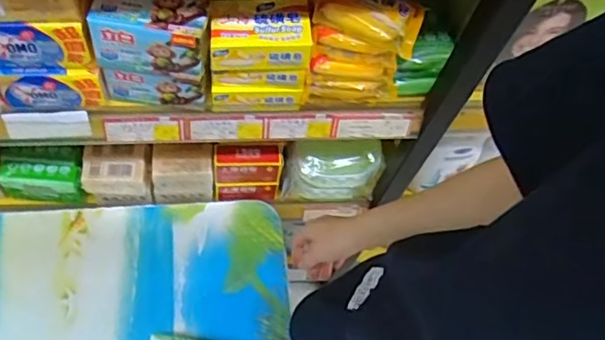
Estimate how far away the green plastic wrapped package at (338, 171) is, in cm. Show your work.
Edge pixels: (284, 169), (383, 169)
True size ~ 14.9 cm
Size in pixels = 383 - 284 = 99 px
Focal length ~ 560 px
Distance = focal length * true size / size in pixels = 560 * 14.9 / 99 = 84.3 cm
